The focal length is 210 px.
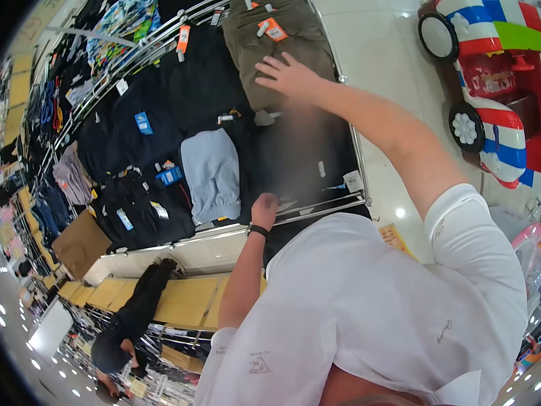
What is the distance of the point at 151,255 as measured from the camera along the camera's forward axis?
212.3 cm

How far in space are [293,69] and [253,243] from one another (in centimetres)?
43.1

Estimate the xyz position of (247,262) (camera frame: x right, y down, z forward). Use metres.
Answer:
(-0.056, 0.144, 0.487)

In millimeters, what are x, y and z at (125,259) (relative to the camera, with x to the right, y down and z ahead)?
(-2077, 795, 2350)

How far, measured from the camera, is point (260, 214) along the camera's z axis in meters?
0.57

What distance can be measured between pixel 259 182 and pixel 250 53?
0.40 meters

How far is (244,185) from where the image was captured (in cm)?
63.9

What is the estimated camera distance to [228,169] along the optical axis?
0.60 m

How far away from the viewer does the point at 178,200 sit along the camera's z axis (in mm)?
705

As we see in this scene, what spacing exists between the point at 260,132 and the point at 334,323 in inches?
22.13

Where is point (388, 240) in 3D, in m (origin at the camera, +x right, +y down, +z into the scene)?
(0.844, 0.279, 1.322)

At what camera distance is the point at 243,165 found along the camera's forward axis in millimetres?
606

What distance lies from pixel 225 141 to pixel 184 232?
15.79 inches

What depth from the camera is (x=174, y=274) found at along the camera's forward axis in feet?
7.74

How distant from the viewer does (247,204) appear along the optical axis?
683 millimetres

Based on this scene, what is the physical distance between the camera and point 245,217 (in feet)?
2.24
